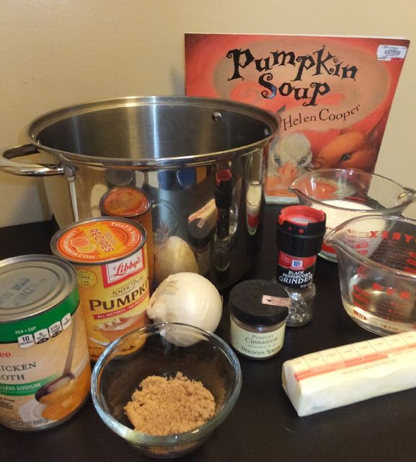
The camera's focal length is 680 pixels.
Q1. For this photo, is the glass mixing bowl near x=164, y=363 or the book cover near x=303, y=94 closer to the camera?
A1. The glass mixing bowl

Q2. Which of the spot at pixel x=305, y=393 and the black pepper grinder near x=299, y=258 is the camera farther from?
A2. The black pepper grinder near x=299, y=258

Q3. Range to the white onion?
A3. About 60.2 centimeters

Q4. Can you tell how far the spice jar near x=258, y=318 is from the camera?
A4. About 58.3 centimeters

Q5. what is distance of the spot at pixel x=162, y=314 to the camera
A5. About 60.3 centimeters

Q6. Need depth of the spot at pixel x=332, y=316 from the camera.
A6. About 67.2 centimeters

Q7. What is the distance between the camera and the spot at pixel x=169, y=299?
A7. About 60.3 centimeters

Q8. How far does the black pepper grinder near x=299, y=258 sit from the white onion near x=186, y=304?
A8. About 11.6 centimeters

